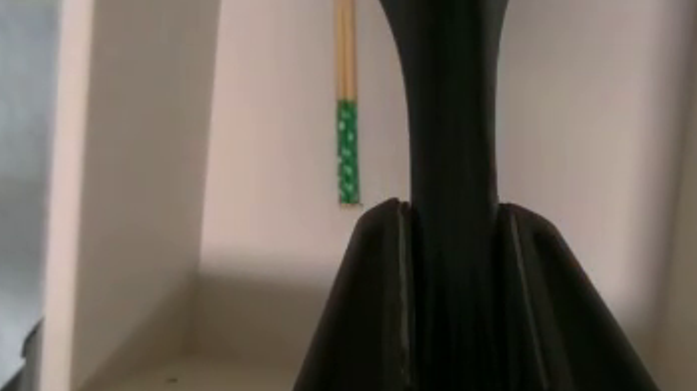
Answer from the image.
checking depth order, the spot at x=654, y=100 or the spot at x=220, y=38 nearer the camera?
The spot at x=654, y=100.
Distance of the spot at x=162, y=236 relative to the spot at x=654, y=100? Use metres.
About 0.332 m.
Out of the spot at x=242, y=162 and the spot at x=106, y=368, which is closer in?
The spot at x=106, y=368.
What distance is there between the spot at x=534, y=176 and the spot at x=242, y=162? Use metres.
About 0.207 m.
From where this photo was taken, how far away is the spot at x=198, y=48? Use metres.
About 0.459 m.
Need depth of the spot at x=162, y=236 from the camera. Use metres.
About 0.440 m.
the depth at the spot at x=534, y=176? Use metres.
About 0.427 m.
